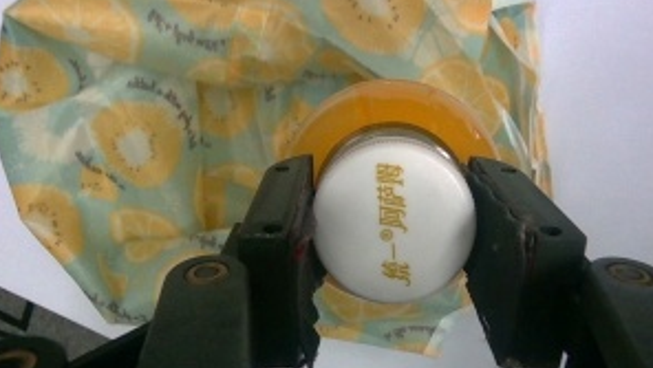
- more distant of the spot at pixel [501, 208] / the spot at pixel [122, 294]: The spot at pixel [122, 294]
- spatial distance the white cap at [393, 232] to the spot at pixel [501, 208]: 21 millimetres
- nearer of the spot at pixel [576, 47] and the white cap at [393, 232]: The white cap at [393, 232]
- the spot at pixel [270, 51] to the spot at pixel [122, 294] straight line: 154 millimetres
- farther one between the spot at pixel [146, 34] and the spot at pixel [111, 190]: The spot at pixel [111, 190]
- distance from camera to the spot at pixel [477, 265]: 93 millimetres
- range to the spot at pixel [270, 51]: 227 millimetres
